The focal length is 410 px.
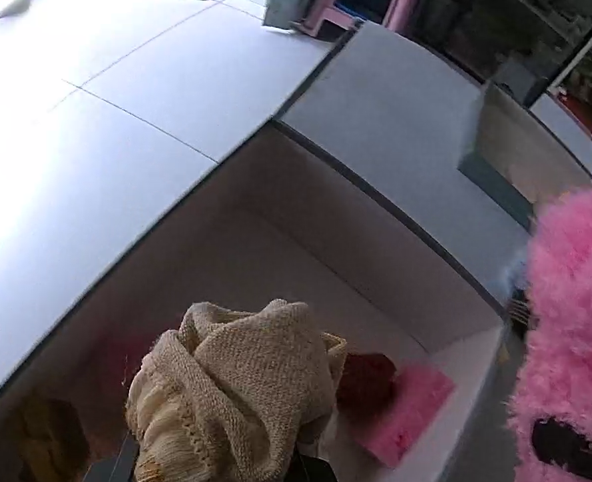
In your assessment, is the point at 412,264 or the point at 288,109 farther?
the point at 288,109

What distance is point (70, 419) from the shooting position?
0.156 m

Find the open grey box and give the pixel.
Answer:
(373, 184)

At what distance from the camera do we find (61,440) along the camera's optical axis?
14.7cm

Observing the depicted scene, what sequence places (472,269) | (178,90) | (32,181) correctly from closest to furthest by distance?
(472,269), (32,181), (178,90)

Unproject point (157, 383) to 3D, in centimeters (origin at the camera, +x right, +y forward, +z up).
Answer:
(-3.0, 8.1, -3.1)

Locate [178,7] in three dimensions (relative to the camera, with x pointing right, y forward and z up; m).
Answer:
(-0.375, 1.304, 0.885)

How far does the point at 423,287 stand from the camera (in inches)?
10.17

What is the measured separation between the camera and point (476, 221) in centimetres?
40.2

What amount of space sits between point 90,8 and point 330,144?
1.354m

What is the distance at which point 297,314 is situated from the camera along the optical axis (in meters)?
0.093

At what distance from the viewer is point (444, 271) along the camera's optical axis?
0.238m

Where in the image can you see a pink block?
(405, 409)

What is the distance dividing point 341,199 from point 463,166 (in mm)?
241

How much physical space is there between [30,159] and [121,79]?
36.2 cm

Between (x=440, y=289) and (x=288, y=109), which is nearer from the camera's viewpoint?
(x=440, y=289)

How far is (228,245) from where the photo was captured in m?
0.292

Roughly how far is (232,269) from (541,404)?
0.219 metres

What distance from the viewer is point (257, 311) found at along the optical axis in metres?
0.276
